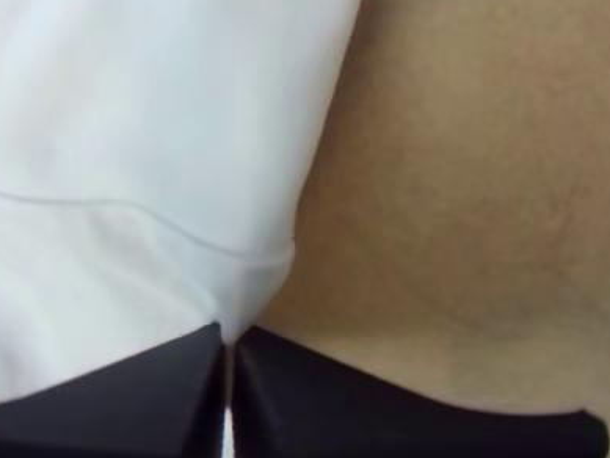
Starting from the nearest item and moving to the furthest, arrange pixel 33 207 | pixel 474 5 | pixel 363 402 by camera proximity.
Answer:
pixel 363 402
pixel 474 5
pixel 33 207

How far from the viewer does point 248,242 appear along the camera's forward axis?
0.341 feet

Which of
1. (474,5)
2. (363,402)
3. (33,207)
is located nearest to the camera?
(363,402)

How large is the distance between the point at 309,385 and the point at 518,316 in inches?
2.40

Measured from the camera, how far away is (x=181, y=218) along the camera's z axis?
10.5 cm

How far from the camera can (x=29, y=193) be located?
109 mm

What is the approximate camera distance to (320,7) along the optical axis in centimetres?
8.5

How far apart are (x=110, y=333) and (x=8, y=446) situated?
86 mm

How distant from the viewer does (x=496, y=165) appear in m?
0.096

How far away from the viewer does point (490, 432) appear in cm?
4.5

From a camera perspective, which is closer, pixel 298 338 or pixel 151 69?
pixel 151 69

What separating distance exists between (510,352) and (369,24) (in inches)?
2.94

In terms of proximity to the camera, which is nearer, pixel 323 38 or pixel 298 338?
pixel 323 38

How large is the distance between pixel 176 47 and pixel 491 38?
57 millimetres

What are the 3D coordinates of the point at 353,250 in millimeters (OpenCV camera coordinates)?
(10, 4, 106)

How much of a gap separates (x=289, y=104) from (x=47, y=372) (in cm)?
9.6

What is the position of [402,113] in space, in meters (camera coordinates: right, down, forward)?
(0.018, -0.020, 0.094)

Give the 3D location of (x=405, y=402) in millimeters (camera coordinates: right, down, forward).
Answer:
(12, 20, 60)

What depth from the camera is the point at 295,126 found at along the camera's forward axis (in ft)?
0.310

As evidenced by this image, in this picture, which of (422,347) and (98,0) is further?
(422,347)

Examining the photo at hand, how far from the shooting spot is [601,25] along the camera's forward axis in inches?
3.24

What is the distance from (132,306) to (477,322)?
0.075 metres

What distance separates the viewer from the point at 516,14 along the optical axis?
84mm
